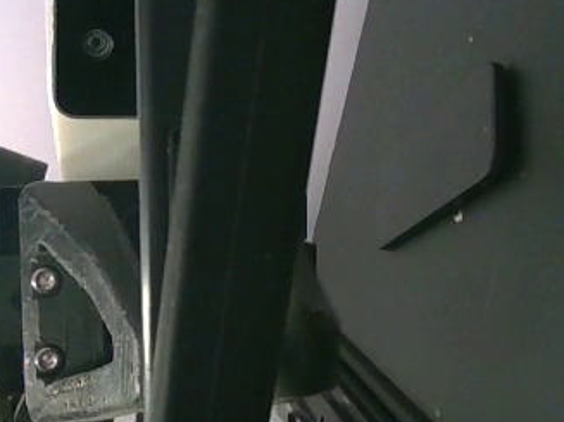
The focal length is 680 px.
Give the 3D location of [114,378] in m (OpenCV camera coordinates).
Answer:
(-0.035, 0.036, 0.139)

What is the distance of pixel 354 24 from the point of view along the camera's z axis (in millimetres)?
670

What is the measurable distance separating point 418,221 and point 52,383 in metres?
0.315

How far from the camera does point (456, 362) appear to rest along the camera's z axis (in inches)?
15.05

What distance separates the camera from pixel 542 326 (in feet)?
1.062

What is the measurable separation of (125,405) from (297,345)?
0.039 metres

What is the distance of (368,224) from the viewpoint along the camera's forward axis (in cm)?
53.6

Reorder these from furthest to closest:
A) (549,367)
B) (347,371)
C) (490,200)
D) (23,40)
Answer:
(23,40), (347,371), (490,200), (549,367)

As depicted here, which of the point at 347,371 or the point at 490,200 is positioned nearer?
the point at 490,200

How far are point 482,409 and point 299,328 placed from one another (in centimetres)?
25.4

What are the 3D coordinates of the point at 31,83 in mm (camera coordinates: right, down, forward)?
(-242, -125, 636)

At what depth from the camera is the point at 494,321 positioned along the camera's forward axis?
35.8 cm

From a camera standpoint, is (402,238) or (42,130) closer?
(402,238)

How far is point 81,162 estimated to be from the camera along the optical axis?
0.623 feet

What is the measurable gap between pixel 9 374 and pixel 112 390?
68 mm

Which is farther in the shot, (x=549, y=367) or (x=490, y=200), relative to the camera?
(x=490, y=200)

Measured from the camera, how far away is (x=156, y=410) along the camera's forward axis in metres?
0.068

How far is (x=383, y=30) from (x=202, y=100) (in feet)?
1.793

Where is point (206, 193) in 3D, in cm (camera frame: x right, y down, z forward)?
(-0.7, -0.2, 6.4)

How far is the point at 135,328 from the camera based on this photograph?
127 mm

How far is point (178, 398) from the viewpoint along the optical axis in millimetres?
67

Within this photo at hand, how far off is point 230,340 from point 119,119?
133mm

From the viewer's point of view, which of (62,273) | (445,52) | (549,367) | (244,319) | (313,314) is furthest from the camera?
(445,52)
